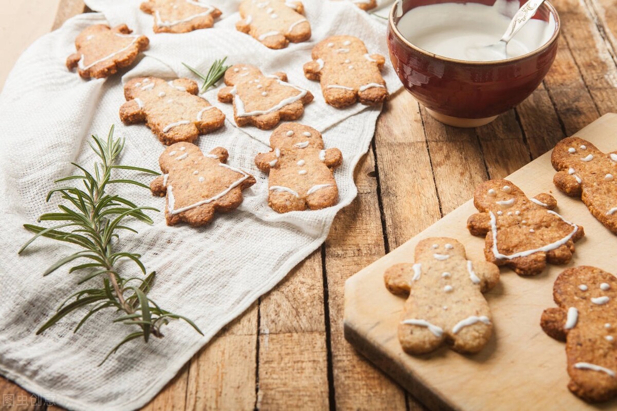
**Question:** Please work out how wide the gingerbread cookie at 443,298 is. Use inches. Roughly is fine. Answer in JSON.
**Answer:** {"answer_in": 3}

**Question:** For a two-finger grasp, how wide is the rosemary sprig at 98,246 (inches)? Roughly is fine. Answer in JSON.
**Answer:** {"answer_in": 4}

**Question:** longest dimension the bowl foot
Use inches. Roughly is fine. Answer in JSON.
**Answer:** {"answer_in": 2}

